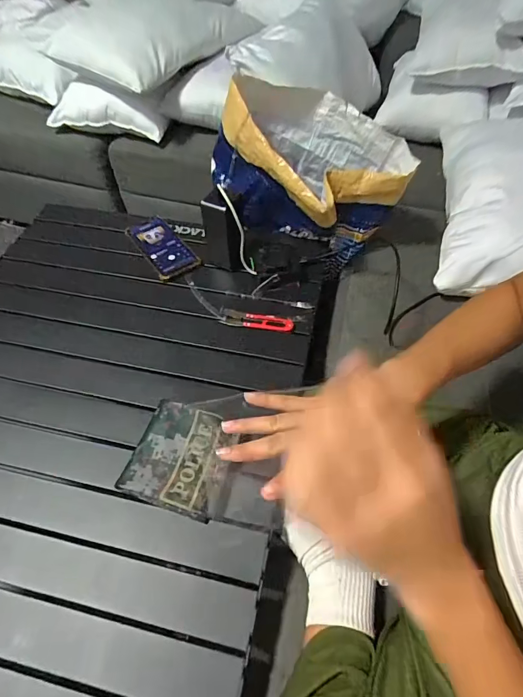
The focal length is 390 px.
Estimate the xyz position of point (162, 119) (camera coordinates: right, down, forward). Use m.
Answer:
(-0.254, -0.586, 1.013)

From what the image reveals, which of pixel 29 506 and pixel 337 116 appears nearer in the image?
pixel 29 506

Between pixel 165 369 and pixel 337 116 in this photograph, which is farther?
pixel 337 116

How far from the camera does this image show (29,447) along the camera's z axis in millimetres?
519

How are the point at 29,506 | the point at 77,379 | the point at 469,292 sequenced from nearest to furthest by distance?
the point at 29,506, the point at 77,379, the point at 469,292

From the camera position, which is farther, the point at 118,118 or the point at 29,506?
the point at 118,118

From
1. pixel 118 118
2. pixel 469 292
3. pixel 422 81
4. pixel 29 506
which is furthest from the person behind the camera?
pixel 118 118

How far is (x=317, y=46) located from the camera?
95.5 cm

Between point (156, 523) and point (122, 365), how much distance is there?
23.9cm

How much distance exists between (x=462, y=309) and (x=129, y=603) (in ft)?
1.52

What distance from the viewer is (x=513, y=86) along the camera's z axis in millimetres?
868

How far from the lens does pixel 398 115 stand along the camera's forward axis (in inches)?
38.16

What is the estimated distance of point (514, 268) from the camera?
0.66 meters

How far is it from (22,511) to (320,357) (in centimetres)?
47.6

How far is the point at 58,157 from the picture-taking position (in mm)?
1165

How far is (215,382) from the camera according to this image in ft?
1.89

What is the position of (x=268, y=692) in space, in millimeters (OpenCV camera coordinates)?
(7, 363, 416)

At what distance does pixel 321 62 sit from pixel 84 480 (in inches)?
43.98

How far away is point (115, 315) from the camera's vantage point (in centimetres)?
65.0

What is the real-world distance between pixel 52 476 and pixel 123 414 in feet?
0.37

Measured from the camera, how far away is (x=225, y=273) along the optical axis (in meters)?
0.69

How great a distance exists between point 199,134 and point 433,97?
0.58 m

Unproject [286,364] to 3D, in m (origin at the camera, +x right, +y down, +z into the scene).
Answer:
(0.038, 0.024, 0.591)
